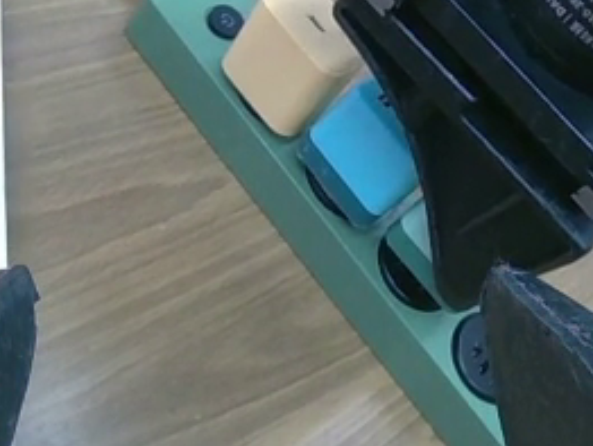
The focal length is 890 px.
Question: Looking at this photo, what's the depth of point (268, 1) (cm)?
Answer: about 30.6 centimetres

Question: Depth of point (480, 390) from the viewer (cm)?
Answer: about 33.4 centimetres

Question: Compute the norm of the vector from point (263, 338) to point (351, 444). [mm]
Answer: about 52 millimetres

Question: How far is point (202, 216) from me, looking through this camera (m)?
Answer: about 0.349 metres

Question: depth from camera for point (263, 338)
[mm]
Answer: about 338 millimetres

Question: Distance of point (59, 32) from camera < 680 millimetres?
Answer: yes

